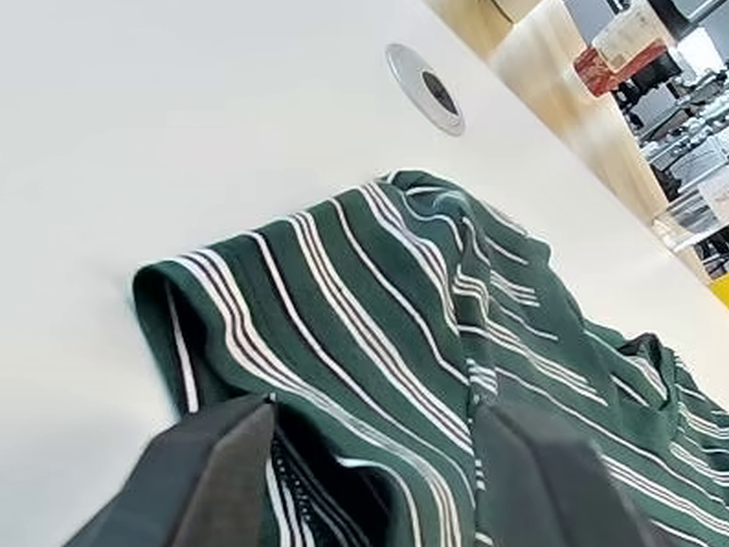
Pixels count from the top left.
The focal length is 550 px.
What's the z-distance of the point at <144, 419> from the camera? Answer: About 10.9cm from the camera.
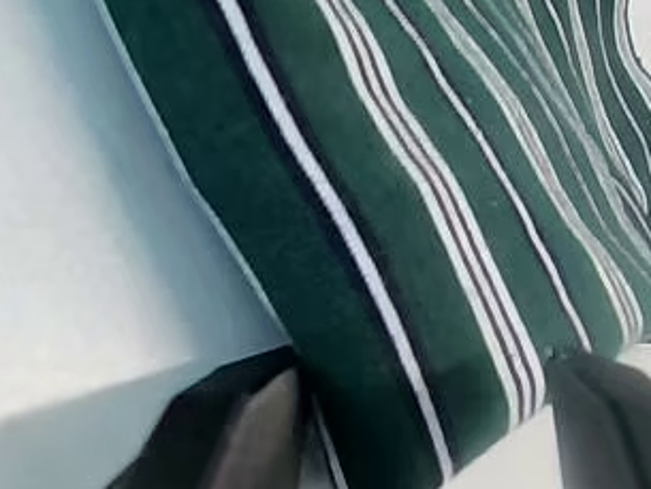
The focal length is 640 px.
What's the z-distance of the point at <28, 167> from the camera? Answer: About 8.5cm from the camera.
